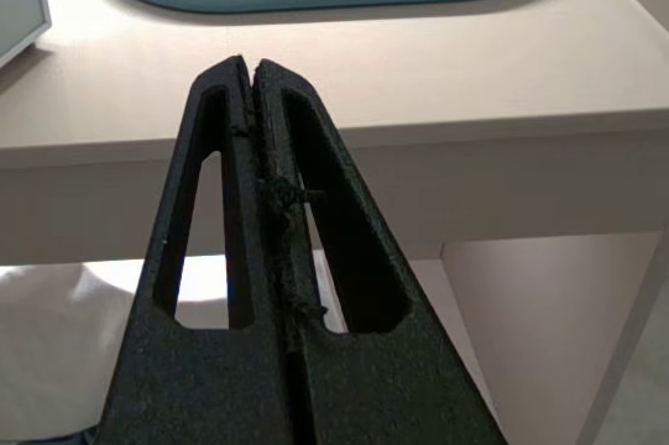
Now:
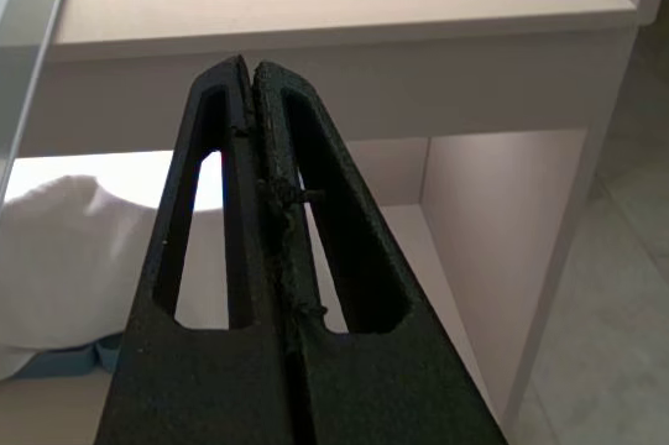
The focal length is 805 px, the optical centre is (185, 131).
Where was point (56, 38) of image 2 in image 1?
[26, 140]
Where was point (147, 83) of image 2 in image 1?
[139, 190]
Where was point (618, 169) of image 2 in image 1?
hidden
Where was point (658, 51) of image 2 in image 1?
out of view
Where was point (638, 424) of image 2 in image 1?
out of view
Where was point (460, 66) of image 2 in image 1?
[518, 167]
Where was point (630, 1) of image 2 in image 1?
out of view
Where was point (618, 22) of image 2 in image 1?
out of view
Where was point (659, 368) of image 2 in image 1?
out of view
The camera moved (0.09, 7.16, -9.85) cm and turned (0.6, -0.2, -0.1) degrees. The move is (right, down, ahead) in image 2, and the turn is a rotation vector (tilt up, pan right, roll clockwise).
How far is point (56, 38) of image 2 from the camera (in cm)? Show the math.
Same point in image 1: (26, 140)
Lens distortion: small
With the camera's turn undone = (26, 140) rotated by (-0.6, 0.2, 0.1) degrees = (29, 148)
Shift in y = 148 - 38 = 110 px
Pixels from centre = 148 - 131 = 17 px
Depth = (focal length * move down - pixels from centre * move ahead) / shift = (805 * 7.16 - 17 * (-9.85)) / 110 = (5763.8 - (-167.45)) / 110 = 5931.25 / 110 = 53.9 cm
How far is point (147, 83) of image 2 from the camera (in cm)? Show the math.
Same point in image 1: (139, 190)
Lens distortion: small
With the camera's turn undone = (139, 190) rotated by (-0.6, 0.2, 0.1) degrees = (142, 198)
Shift in y = 198 - 83 = 115 px
Pixels from centre = 198 - 131 = 67 px
Depth = (focal length * move down - pixels from centre * move ahead) / shift = (805 * 7.16 - 67 * (-9.85)) / 115 = (5763.8 - (-659.95)) / 115 = 6423.75 / 115 = 55.9 cm
